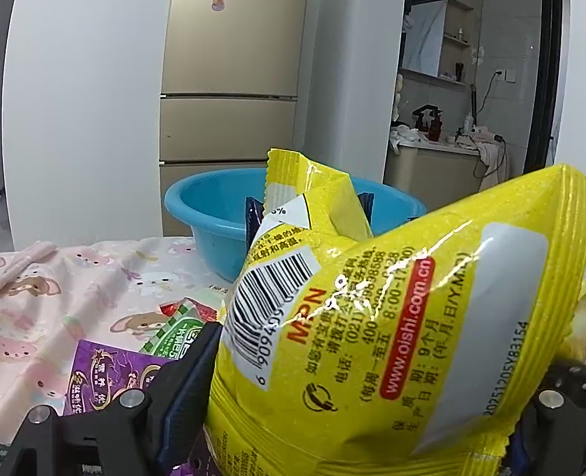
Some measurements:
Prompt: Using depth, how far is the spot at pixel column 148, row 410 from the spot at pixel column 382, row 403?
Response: 5.7 cm

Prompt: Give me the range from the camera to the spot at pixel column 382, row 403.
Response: 6.3 cm

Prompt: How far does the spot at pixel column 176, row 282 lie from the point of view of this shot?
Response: 42.2 cm

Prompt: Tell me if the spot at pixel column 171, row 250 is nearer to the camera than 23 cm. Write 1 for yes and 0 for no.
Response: 0

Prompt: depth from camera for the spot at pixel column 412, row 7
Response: 190.5 cm

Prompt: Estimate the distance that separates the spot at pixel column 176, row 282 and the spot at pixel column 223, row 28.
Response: 107.9 cm

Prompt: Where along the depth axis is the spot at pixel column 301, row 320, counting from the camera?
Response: 7.3 cm

